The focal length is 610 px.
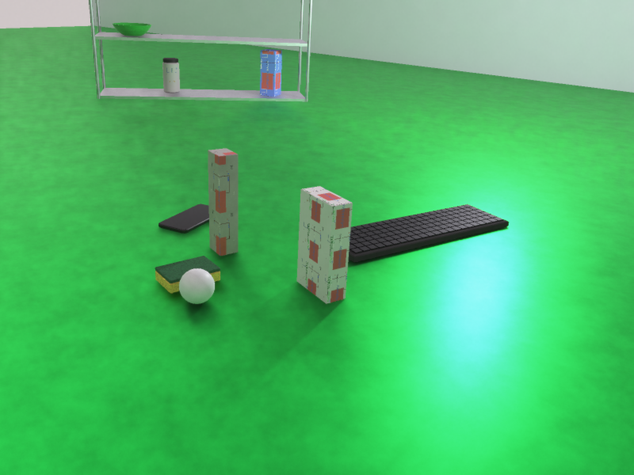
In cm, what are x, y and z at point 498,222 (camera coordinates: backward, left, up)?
(-136.3, -40.8, 3.3)

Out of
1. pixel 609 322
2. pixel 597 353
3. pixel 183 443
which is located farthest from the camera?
pixel 609 322

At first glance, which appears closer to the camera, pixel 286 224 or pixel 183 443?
pixel 183 443

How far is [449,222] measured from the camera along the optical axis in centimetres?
134.1

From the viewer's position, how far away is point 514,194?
1.61 metres

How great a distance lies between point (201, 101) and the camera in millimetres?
2579

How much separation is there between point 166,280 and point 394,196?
0.71m

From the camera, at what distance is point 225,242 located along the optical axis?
1.15 m

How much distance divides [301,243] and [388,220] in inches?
13.81

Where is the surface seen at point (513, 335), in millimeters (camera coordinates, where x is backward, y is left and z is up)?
(-944, -306, -152)

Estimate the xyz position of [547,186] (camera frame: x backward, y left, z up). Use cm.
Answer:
(-169.1, -64.1, 14.2)

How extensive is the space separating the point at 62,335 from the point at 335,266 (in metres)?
0.42

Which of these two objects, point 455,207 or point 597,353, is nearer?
point 597,353

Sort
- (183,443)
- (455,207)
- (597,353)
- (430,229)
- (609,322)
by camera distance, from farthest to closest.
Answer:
(455,207), (430,229), (609,322), (597,353), (183,443)

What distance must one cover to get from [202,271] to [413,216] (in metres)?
0.57

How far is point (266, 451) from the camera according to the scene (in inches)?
26.93

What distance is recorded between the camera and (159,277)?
1.03 meters

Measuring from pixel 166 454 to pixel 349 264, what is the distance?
0.56 metres

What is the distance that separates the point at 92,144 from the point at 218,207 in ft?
3.01

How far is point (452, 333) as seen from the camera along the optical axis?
3.082 ft

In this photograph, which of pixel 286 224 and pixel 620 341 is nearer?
pixel 620 341

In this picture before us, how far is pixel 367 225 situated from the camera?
1300 mm

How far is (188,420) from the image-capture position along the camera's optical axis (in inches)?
28.53
